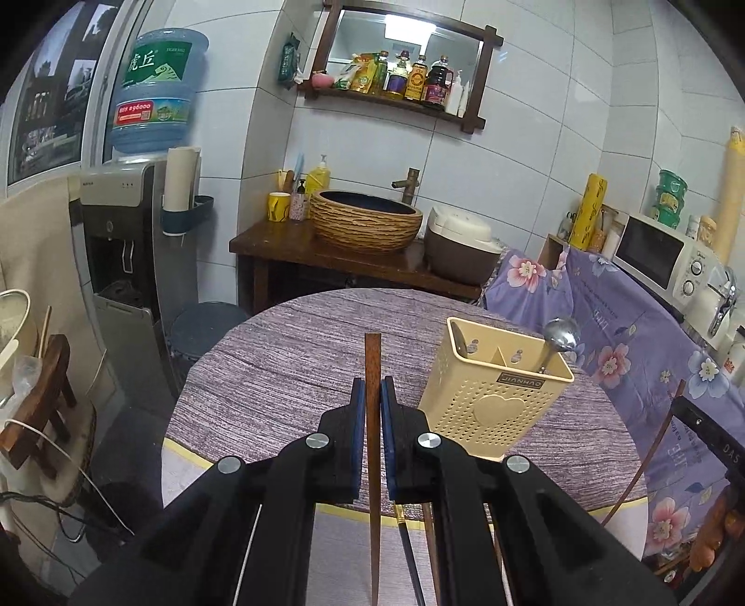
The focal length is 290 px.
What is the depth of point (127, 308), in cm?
62.5
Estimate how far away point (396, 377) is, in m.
0.417
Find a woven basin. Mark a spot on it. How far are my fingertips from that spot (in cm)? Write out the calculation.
Where the fingertips would meet: pixel (372, 387), depth ~ 13.1 cm
Woven basin: pixel (366, 226), depth ~ 77.8 cm
Forward = object depth - fingertip depth = 77.8 - 13.1 = 64.7 cm
Right of the fingertips ~ -1.9 cm
Down from the fingertips ~ -27.7 cm
Distance = sqrt(forward**2 + right**2 + down**2) = sqrt(64.7**2 + (-1.9)**2 + (-27.7)**2) = 70.4 cm
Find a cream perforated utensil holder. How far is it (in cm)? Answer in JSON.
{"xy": [489, 401], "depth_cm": 25.1}
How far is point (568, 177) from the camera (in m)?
1.027
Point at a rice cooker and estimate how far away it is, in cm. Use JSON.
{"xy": [459, 250], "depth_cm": 74.9}
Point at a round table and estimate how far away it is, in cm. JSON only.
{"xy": [289, 364], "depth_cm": 39.3}
